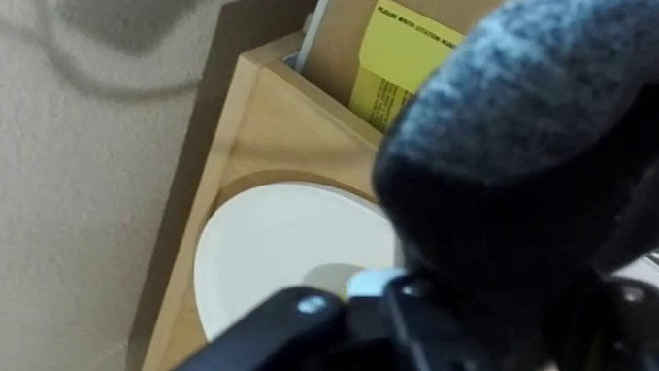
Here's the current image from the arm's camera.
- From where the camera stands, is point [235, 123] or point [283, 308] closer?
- point [283, 308]
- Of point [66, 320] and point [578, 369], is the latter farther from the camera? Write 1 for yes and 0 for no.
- 0
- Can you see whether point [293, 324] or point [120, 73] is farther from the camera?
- point [120, 73]
